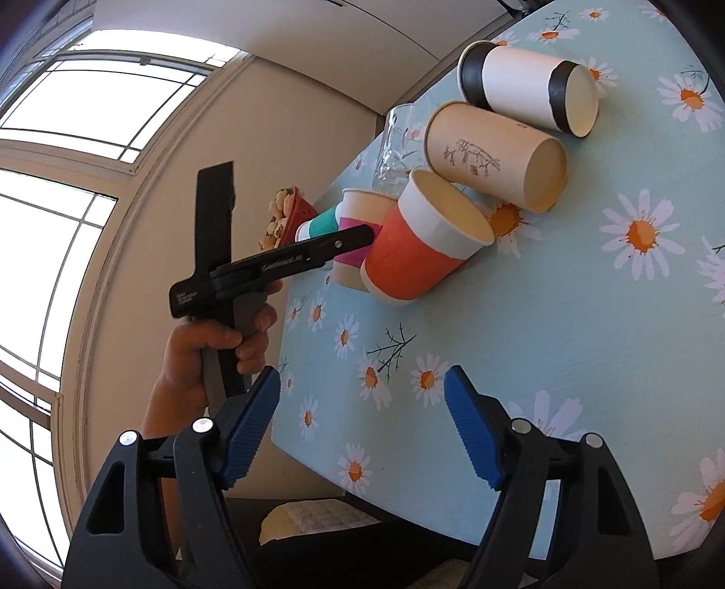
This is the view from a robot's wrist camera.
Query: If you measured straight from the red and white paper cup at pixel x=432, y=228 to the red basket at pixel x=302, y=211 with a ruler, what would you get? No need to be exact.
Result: 369 millimeters
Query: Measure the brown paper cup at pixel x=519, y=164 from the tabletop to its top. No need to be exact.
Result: 65 millimeters
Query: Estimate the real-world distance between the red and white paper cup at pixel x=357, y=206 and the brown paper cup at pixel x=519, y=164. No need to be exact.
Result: 150 millimeters
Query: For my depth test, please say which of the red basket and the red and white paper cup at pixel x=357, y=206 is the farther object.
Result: the red basket
